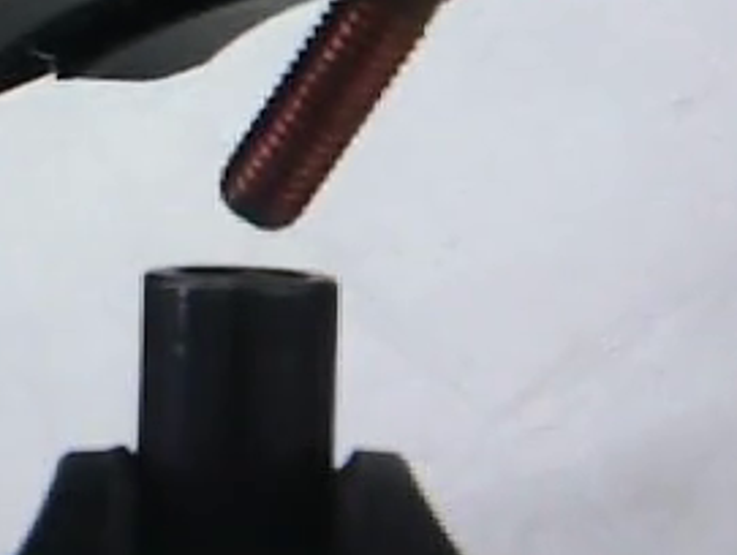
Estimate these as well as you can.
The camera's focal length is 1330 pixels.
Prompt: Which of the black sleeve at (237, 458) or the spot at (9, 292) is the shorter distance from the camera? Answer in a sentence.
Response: That's the black sleeve at (237, 458).

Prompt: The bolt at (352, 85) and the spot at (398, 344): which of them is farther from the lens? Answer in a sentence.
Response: It would be the spot at (398, 344).

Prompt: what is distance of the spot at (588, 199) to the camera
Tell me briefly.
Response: Roughly 519 mm.

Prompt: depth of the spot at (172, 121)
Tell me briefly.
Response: Close to 605 mm.

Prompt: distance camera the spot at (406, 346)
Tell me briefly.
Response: About 495 mm.

